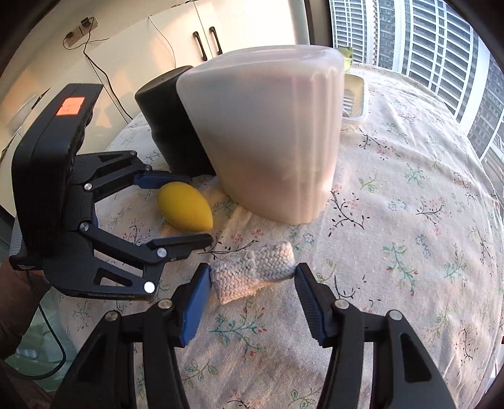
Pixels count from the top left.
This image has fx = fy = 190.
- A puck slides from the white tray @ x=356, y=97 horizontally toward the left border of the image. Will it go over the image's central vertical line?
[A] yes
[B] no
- A
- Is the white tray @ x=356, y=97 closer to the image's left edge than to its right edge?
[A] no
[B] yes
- A
